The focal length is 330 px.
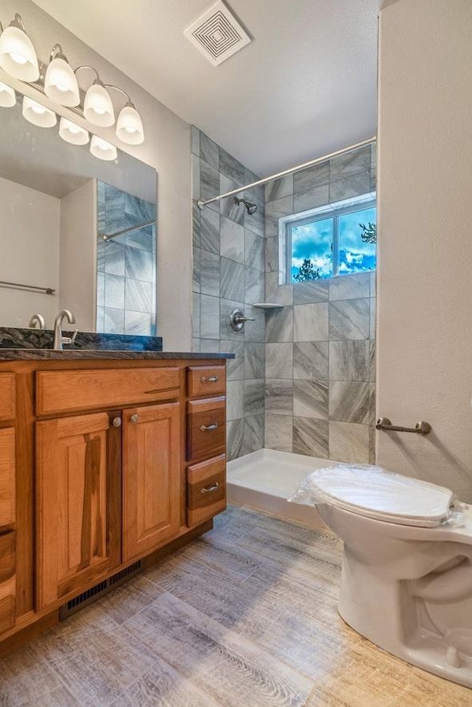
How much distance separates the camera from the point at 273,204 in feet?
9.20

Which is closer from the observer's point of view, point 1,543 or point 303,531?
point 1,543

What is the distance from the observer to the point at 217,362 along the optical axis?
163 cm

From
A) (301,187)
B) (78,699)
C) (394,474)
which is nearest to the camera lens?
(78,699)

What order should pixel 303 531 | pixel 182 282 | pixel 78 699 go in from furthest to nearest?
1. pixel 182 282
2. pixel 303 531
3. pixel 78 699

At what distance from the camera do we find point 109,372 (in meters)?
1.14

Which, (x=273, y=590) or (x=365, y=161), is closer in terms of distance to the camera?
(x=273, y=590)

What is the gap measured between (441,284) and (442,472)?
0.74m

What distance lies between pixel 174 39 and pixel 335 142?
127 cm

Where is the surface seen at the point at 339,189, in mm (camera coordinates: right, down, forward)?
(764, -1211, 2449)

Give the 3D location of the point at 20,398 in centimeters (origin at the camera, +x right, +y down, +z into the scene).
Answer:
(-60, 13, 92)

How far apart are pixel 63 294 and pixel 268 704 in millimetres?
1631

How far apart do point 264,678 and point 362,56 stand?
2587 mm

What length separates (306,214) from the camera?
2.68m

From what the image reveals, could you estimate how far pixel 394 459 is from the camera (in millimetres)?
1362

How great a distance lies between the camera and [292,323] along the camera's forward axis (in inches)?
105

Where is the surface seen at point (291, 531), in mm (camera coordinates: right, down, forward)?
(288, 913, 1664)

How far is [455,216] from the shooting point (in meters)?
1.26

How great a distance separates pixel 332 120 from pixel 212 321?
1506 mm

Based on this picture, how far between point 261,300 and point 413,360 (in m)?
1.62

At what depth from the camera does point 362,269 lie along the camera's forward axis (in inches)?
96.1

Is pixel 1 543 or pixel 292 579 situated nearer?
pixel 1 543

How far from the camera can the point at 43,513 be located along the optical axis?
95 cm
